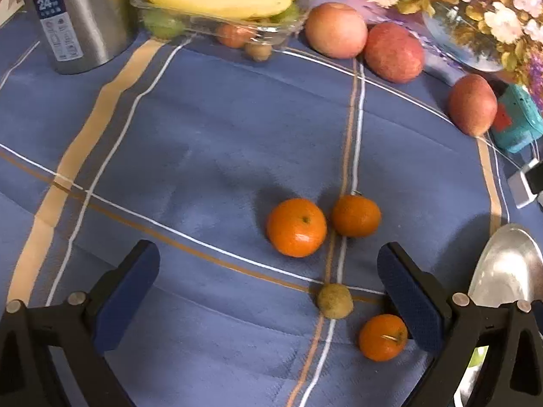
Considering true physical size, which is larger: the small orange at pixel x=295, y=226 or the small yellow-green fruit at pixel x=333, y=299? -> The small orange
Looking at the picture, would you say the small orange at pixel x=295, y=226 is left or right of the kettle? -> Right
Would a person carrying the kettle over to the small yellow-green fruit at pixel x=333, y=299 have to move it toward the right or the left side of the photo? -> Right
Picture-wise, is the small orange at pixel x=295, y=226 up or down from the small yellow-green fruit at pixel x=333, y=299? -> Up
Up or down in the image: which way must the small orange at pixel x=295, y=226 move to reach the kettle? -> Up
